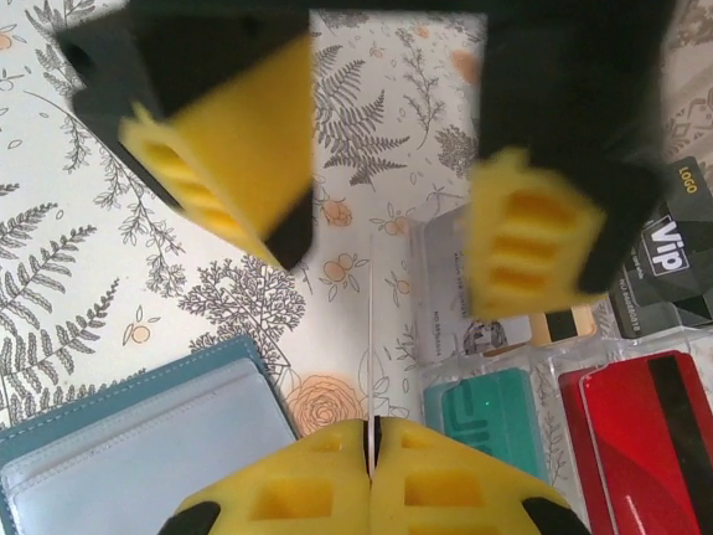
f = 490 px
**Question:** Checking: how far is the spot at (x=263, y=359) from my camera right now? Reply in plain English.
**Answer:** From where the picture was taken, the spot at (x=263, y=359) is about 229 mm away.

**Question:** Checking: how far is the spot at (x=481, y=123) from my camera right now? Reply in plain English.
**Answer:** From where the picture was taken, the spot at (x=481, y=123) is about 62 mm away.

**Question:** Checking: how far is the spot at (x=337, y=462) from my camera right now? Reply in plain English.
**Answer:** From where the picture was taken, the spot at (x=337, y=462) is about 73 mm away.

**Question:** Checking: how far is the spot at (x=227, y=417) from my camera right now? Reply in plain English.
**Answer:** From where the picture was taken, the spot at (x=227, y=417) is about 198 mm away.

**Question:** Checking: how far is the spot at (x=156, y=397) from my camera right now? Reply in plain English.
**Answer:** From where the picture was taken, the spot at (x=156, y=397) is about 195 mm away.

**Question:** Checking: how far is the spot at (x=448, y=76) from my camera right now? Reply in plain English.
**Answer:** From where the picture was taken, the spot at (x=448, y=76) is about 396 mm away.

